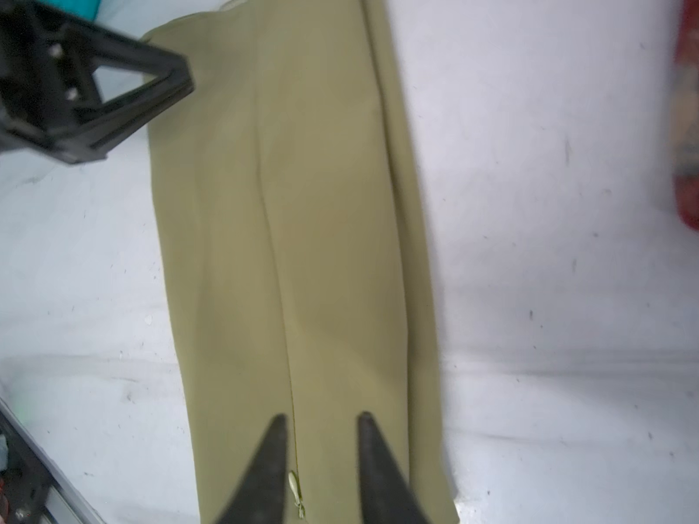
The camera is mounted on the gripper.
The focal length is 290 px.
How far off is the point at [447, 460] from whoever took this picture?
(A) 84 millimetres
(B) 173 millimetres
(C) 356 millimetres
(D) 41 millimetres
B
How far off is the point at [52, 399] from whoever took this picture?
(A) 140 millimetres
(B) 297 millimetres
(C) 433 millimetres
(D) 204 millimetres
B
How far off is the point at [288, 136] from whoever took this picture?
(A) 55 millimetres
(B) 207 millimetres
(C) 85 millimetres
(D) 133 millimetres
B
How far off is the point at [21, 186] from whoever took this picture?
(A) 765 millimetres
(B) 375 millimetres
B
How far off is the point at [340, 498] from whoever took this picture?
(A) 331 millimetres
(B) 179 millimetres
B
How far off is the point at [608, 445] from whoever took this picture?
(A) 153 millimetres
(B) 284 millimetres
A
